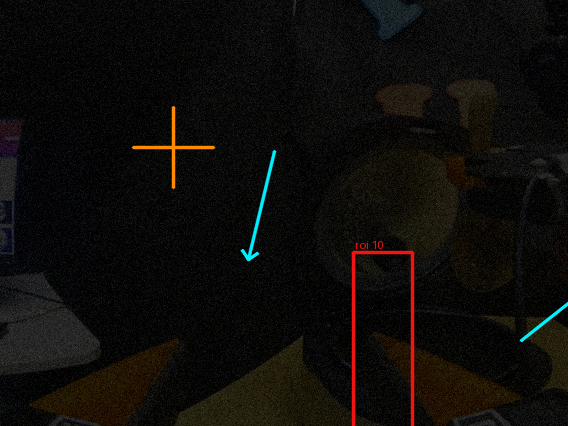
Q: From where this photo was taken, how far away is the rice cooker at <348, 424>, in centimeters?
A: 23.1 cm.
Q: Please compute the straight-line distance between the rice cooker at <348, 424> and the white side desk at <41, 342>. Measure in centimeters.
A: 42.8 cm.
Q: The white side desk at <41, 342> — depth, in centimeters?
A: 38.3 cm.
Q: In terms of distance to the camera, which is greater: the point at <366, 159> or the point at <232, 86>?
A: The point at <232, 86>.
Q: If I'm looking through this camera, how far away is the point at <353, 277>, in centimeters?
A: 37.7 cm.
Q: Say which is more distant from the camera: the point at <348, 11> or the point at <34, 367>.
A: The point at <348, 11>.
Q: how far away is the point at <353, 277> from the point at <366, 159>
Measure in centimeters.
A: 15.2 cm.
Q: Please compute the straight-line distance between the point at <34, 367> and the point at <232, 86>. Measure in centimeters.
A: 86.3 cm.
